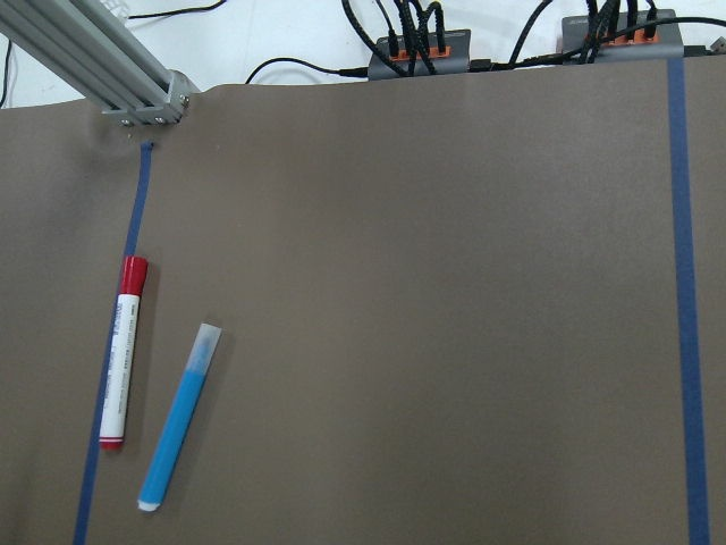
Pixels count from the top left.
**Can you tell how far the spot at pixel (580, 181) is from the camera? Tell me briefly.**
34.9 cm from the camera.

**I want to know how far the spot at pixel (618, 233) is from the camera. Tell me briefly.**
About 33.4 cm from the camera.

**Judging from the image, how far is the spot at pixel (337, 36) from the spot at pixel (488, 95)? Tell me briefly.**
About 24.7 cm, straight-line.

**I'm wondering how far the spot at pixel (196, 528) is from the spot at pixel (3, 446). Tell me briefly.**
Approximately 18.3 cm.

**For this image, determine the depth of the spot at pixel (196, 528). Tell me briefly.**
35.4 cm from the camera.

